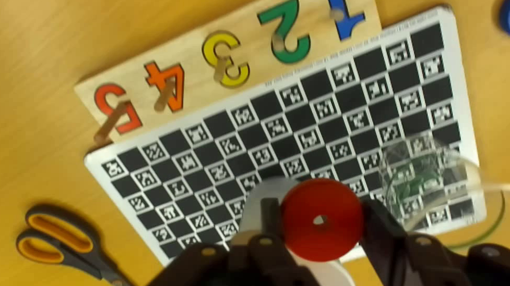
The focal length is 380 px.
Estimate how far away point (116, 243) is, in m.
0.381
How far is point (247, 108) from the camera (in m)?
0.293
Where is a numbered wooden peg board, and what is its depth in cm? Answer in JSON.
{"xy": [286, 16], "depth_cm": 25.4}
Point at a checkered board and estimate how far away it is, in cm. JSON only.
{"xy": [310, 126], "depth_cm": 30.1}
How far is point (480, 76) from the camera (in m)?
0.289
